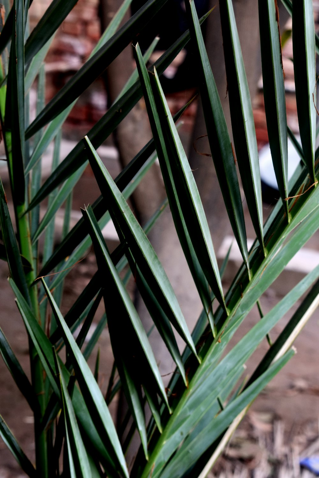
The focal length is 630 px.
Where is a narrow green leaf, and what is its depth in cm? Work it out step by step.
Pixel: (176, 200)
Endpoints: (136, 47), (212, 326)
Apparent size = √((212 - 136)² + (326 - 47)²) = 289 px
Actual size ≈ 28.2 cm
Distance = focal length · actual size / apparent size = 630 · 28.2 / 289 = 61.5 cm
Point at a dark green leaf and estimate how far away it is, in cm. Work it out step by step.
Pixel: (139, 245)
Endpoints: (84, 140), (194, 352)
Apparent size = √((194 - 84)² + (352 - 140)²) = 239 px
Actual size ≈ 22.8 cm
Distance = focal length · actual size / apparent size = 630 · 22.8 / 239 = 60.1 cm
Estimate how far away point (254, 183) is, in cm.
60.5
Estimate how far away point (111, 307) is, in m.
0.648
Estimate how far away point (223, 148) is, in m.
0.593
